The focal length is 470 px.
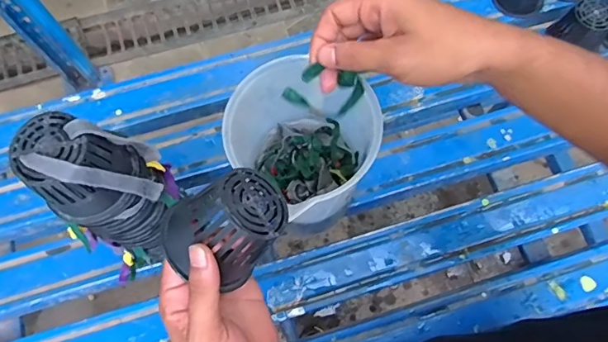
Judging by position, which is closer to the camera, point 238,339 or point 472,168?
point 238,339

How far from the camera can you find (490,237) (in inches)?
24.68

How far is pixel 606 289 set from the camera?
0.600 meters

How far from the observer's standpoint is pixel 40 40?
4.440 feet

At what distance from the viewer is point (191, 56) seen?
5.339 feet

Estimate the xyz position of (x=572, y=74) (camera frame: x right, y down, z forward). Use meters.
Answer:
(0.190, -0.068, 0.337)

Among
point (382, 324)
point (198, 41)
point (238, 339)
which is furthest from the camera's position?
point (198, 41)

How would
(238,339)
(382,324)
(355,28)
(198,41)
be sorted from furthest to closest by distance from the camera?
(198,41)
(382,324)
(355,28)
(238,339)

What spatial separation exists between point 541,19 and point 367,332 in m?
0.542

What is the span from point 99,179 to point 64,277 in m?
0.320

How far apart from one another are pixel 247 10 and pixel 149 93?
3.735ft

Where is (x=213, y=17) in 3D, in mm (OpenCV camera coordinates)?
(-327, -554, 1717)

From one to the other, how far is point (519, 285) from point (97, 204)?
1.674ft

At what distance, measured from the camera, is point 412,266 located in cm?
60.8

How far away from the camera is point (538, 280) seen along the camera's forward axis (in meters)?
0.606

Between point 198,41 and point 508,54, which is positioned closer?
point 508,54

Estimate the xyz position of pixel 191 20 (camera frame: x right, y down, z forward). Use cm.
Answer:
(-40.6, -54.2, 170.7)

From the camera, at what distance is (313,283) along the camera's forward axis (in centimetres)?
60.6

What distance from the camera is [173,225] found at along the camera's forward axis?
1.129 ft

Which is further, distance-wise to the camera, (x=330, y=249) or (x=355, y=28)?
(x=330, y=249)

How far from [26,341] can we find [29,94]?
124.3cm

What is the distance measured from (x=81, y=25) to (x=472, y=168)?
1519 mm

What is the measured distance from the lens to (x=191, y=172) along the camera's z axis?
65.5 cm
